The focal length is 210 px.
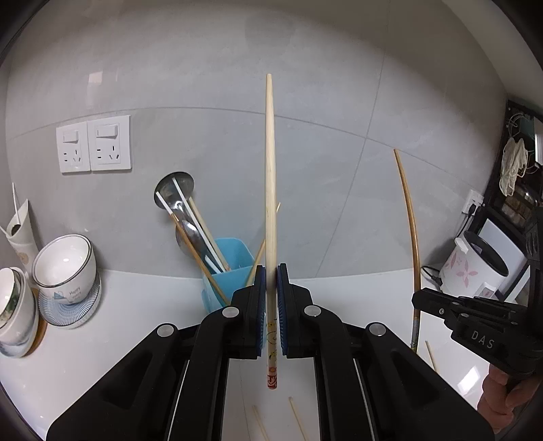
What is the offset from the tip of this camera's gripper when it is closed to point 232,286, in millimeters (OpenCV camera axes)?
(-56, 61, 173)

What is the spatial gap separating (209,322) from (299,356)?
3.7 cm

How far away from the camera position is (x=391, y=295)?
467 mm

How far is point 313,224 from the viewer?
0.396m

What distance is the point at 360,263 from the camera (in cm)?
49.3

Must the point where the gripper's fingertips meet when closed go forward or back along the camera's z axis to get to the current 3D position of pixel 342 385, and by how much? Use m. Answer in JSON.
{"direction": "back", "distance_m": 0.087}

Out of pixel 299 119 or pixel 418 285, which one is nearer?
pixel 418 285

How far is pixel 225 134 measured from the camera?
0.279 m

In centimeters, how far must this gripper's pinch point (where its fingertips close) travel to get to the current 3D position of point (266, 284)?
0.9

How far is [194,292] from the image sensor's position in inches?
15.43

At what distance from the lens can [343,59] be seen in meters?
0.235

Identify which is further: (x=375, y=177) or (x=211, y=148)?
(x=375, y=177)

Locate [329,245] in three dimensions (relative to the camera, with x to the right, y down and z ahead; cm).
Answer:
(12.7, 4.8, 43.4)

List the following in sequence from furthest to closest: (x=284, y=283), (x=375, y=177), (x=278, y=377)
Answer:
1. (x=375, y=177)
2. (x=278, y=377)
3. (x=284, y=283)

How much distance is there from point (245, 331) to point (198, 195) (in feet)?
0.937

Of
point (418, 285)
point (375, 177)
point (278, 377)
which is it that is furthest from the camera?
point (375, 177)

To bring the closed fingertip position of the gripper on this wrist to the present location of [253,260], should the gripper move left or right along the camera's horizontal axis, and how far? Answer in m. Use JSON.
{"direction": "left", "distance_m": 0.025}

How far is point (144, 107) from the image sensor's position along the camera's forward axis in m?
0.228

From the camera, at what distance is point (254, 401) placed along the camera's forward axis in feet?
0.759

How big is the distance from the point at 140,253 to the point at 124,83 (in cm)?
31.8

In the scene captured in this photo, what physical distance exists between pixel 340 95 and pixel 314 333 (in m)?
0.327

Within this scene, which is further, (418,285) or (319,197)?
(319,197)

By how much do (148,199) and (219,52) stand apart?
0.843 ft

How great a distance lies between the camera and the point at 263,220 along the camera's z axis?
1.219 feet

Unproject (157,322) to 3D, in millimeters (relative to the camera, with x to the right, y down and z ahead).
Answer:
(-206, 182, 312)

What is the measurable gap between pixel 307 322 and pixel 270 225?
6.8 cm

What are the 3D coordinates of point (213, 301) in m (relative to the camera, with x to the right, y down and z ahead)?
(-0.079, 0.111, 0.275)
